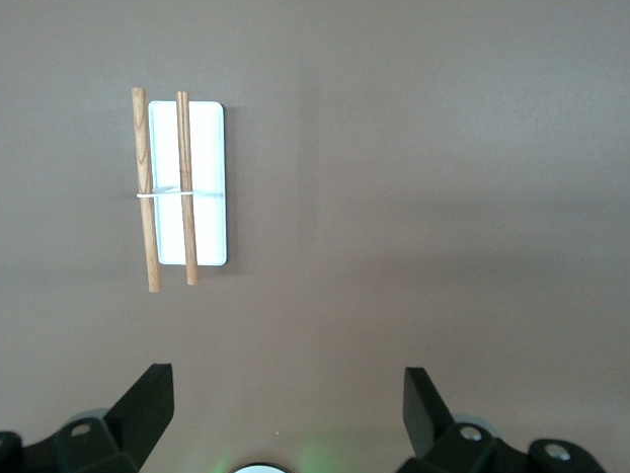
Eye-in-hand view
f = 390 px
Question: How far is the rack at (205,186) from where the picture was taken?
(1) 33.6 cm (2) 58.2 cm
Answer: (2) 58.2 cm

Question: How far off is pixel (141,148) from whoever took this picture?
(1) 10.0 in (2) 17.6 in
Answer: (2) 17.6 in

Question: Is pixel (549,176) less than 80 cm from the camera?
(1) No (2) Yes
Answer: (2) Yes

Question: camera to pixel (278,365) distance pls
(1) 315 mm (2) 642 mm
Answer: (2) 642 mm

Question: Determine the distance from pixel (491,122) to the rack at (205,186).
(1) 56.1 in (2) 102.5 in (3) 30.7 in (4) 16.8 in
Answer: (4) 16.8 in

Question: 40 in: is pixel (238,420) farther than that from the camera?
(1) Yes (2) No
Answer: (2) No

